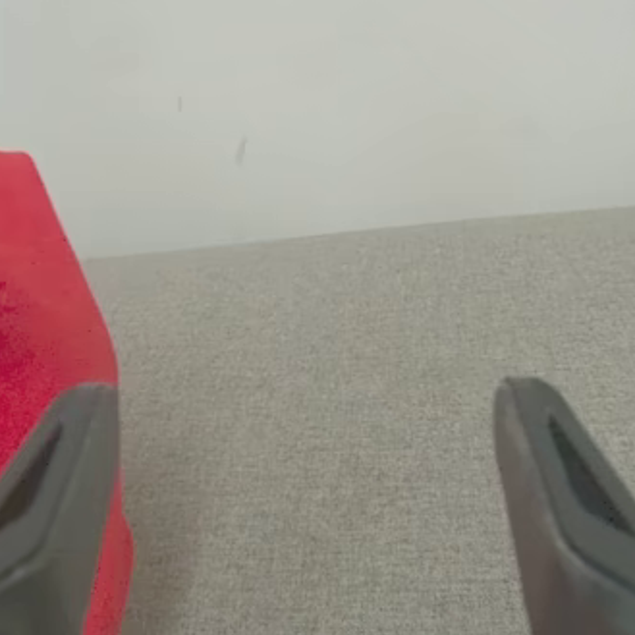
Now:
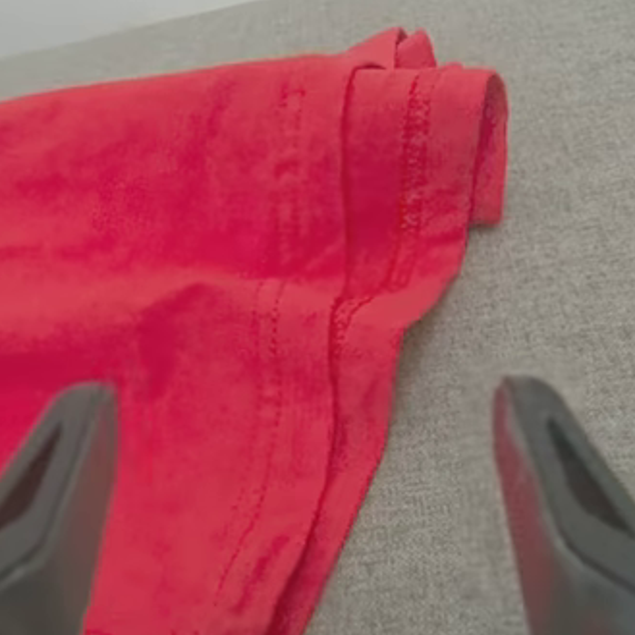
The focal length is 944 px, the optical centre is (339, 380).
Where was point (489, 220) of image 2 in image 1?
hidden
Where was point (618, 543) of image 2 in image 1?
on the gripper
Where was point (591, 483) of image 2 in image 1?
on the gripper
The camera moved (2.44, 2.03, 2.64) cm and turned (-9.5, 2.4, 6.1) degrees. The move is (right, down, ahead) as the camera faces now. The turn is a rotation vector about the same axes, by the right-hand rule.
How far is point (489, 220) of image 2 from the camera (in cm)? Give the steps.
In image 1: hidden, so can't triangulate
Estimated depth ≈ 24.1 cm
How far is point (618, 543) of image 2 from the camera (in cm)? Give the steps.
In image 1: it moves with the camera, so can't triangulate
Estimated depth ≈ 8.6 cm
